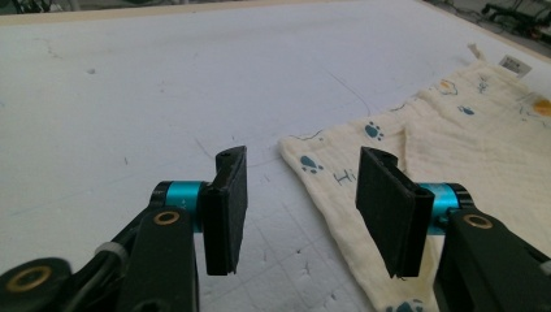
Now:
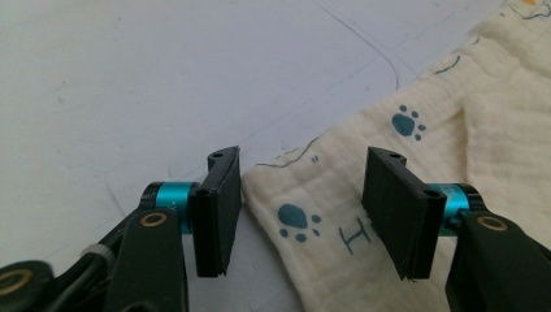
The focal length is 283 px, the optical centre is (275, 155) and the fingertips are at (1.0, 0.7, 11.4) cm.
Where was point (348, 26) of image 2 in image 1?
[341, 81]
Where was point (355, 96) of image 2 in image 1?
[344, 116]
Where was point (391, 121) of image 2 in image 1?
[364, 128]
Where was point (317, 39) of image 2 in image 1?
[321, 85]
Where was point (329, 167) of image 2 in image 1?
[329, 144]
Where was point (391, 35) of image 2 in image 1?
[366, 89]
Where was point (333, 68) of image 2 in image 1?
[331, 101]
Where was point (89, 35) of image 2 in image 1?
[177, 60]
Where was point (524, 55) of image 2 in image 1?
[440, 110]
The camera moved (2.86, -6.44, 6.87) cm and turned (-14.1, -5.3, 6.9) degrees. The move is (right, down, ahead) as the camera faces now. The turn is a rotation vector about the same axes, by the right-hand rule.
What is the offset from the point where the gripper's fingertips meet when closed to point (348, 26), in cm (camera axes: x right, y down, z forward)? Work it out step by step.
Match in image 1: (341, 81)
Lens distortion: small
With the camera's turn undone = (341, 81) rotated by (14.1, 5.3, -6.9) degrees = (363, -14)
Parallax in y = -14 - 26 = -40 px
Pixels from centre = -14 - 155 = -169 px
Depth = (focal length × move down - pixels from centre × move ahead) / parallax = (283 × (-6.44) - (-169) × 6.87) / (-40) = (-1822.52 - (-1161.03)) / (-40) = -661.49 / (-40) = 16.5 cm
Right of the camera = (x - centre x) × depth / focal length = (348 - 275) × 16.5 / 283 = 4.3 cm
Down from the camera = (y - centre y) × depth / focal length = (26 - 155) × 16.5 / 283 = -7.5 cm
Offset = (right, down, depth) - fingertips = (4.3, -7.5, 16.5) - (1.0, 0.7, 11.4) = (3.3, -8.2, 5.1) cm
If I closed now, would that point be between the fingertips? no
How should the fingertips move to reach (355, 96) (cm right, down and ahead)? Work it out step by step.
Match in image 1: (344, 116)
Lens distortion: small
With the camera's turn undone = (344, 116) rotated by (14.1, 5.3, -6.9) degrees = (368, 28)
Parallax in y = 28 - 96 = -68 px
Pixels from centre = 28 - 155 = -127 px
Depth = (focal length × move down - pixels from centre × move ahead) / parallax = (283 × (-6.44) - (-127) × 6.87) / (-68) = (-1822.52 - (-872.49)) / (-68) = -950.03 / (-68) = 14.0 cm
Right of the camera = (x - centre x) × depth / focal length = (355 - 275) × 14.0 / 283 = 4.0 cm
Down from the camera = (y - centre y) × depth / focal length = (96 - 155) × 14.0 / 283 = -2.9 cm
Offset = (right, down, depth) - fingertips = (4.0, -2.9, 14.0) - (1.0, 0.7, 11.4) = (3.0, -3.6, 2.6) cm
If I closed now, would that point be between the fingertips? no
